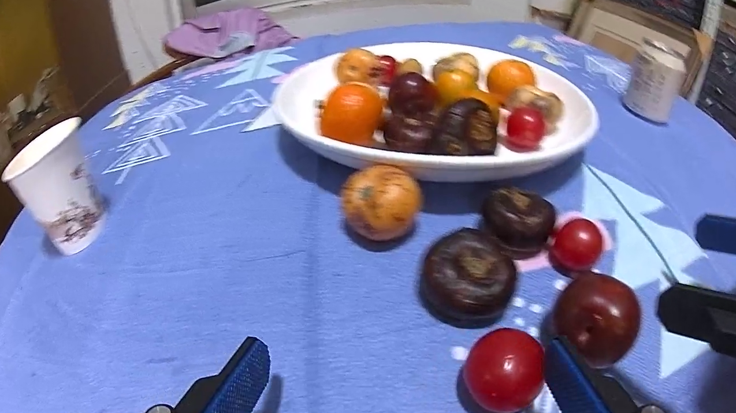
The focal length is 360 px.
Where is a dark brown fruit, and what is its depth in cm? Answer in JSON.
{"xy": [467, 274], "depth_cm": 14.6}
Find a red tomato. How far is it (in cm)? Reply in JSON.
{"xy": [502, 371], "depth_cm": 10.9}
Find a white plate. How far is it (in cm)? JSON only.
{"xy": [296, 97], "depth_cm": 26.4}
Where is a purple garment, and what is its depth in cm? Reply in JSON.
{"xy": [226, 33], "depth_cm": 80.8}
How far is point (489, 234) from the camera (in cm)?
17.6
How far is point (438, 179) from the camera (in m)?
0.192
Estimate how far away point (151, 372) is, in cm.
12.8
